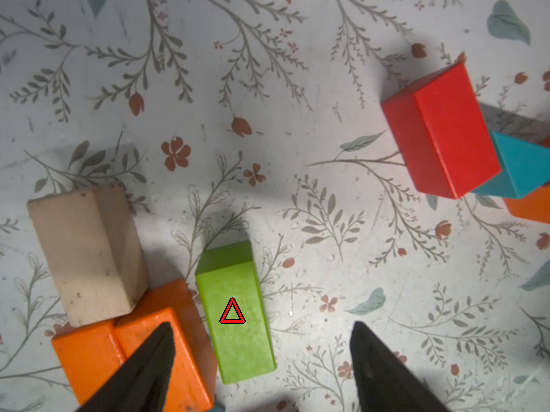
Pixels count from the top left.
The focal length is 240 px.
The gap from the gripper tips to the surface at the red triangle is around 1 in.
